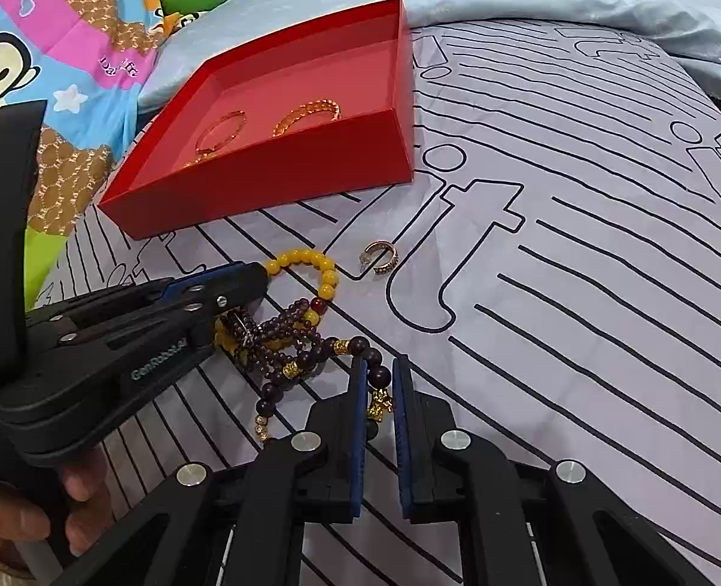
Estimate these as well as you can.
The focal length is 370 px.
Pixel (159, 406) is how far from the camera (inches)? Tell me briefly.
The range from the camera to pixel (159, 406) is 7.2 inches.
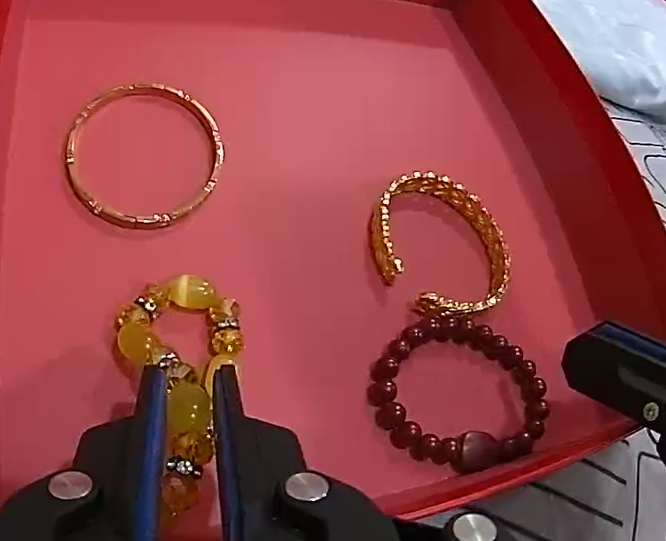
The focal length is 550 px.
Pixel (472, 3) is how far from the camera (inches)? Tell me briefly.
The range from the camera to pixel (472, 3) is 10.8 inches.
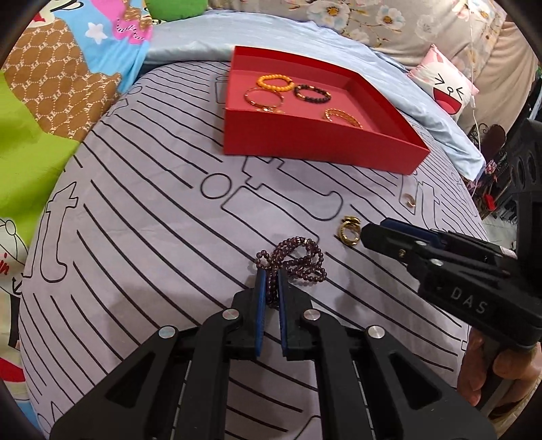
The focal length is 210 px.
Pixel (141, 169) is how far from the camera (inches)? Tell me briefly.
The range from the camera to pixel (141, 169) is 6.1 inches.
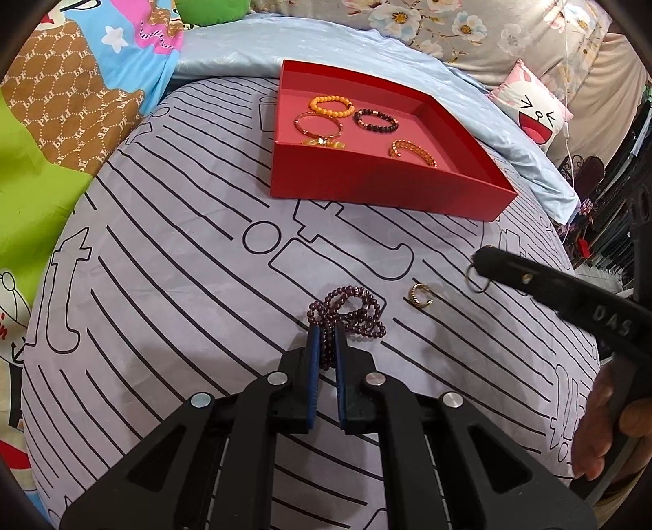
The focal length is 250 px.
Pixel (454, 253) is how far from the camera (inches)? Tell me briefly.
The range from the camera to pixel (454, 253) is 7.7 inches.
